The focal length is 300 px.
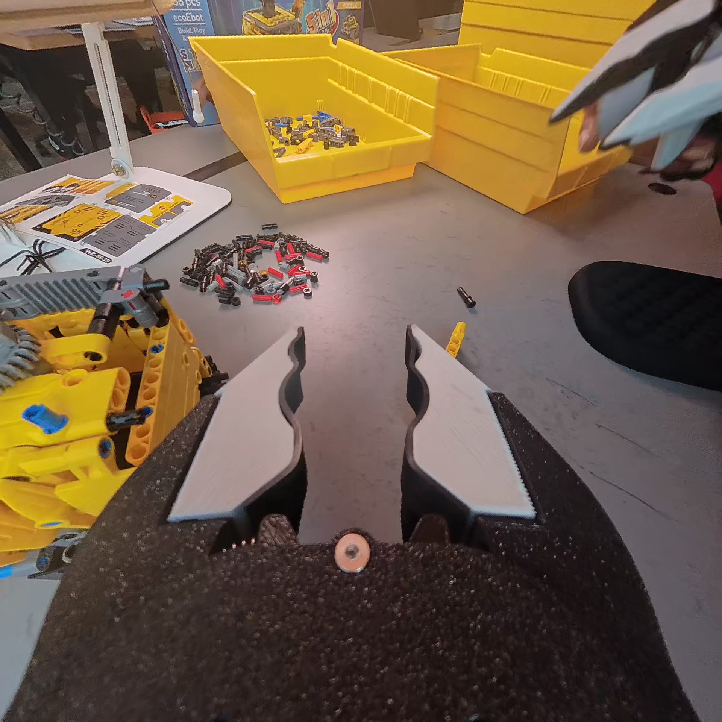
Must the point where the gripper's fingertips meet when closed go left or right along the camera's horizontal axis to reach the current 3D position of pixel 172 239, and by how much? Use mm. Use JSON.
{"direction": "left", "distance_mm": 186}

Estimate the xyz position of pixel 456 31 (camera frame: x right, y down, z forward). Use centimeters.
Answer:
(25.0, -86.5, 79.5)

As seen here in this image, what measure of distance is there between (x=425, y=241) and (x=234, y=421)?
0.301 metres

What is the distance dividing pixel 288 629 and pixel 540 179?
426 millimetres

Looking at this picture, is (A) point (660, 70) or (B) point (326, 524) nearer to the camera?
(B) point (326, 524)

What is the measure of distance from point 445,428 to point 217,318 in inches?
8.66

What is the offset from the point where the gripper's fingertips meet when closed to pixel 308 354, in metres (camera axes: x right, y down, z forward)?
(-0.040, 0.009, 0.075)

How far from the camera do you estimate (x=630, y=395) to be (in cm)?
21.8

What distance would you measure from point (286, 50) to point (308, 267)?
0.423 m

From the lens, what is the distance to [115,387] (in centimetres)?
9.5

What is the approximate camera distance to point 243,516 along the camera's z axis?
2.44 inches

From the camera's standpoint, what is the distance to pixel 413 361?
4.94 inches

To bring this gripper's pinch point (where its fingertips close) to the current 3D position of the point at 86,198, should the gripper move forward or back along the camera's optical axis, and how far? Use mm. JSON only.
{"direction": "forward", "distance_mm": 167}

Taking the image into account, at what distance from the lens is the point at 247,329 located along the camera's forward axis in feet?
0.785

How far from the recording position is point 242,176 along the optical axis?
15.60 inches

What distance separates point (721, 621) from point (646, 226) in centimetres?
40.1

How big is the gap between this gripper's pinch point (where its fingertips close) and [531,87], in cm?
55.9

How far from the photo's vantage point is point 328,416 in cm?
19.8

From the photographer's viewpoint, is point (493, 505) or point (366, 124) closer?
point (493, 505)

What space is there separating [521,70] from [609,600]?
658 millimetres

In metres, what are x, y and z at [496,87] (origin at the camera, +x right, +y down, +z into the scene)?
(0.218, -0.441, 0.488)

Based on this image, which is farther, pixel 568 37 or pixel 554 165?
pixel 568 37

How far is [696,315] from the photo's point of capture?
24.2cm

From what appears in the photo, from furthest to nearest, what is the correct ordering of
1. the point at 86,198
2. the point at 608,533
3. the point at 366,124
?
the point at 366,124
the point at 86,198
the point at 608,533

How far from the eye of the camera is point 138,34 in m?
1.212

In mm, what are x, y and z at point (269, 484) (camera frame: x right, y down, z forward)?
(-20, 27, 67)

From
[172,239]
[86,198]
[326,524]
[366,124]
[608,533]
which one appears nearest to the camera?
[608,533]
